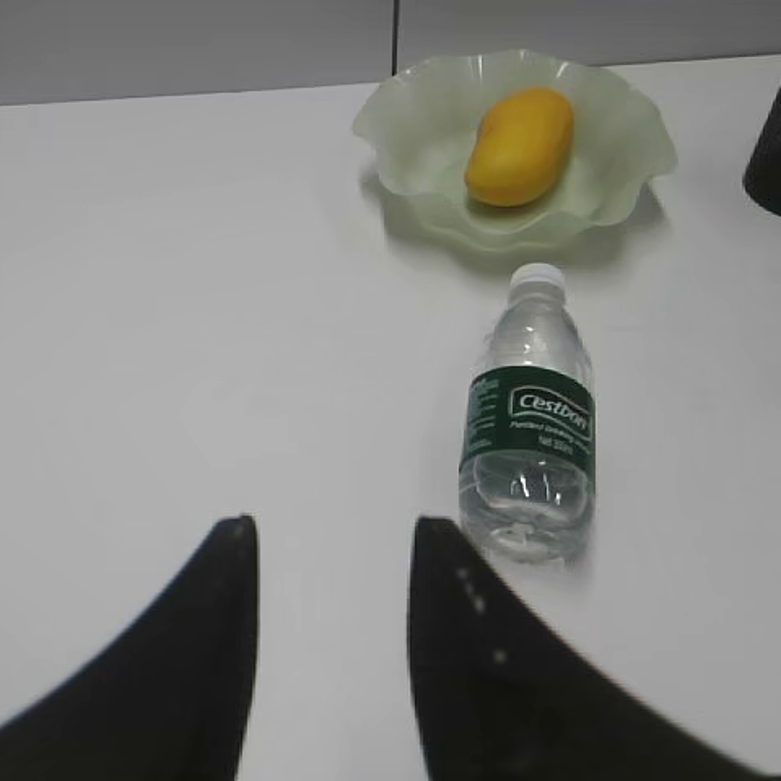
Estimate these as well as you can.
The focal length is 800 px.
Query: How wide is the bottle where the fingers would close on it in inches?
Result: 2 in
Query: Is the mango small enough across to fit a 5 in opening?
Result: yes
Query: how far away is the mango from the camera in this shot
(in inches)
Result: 21 in
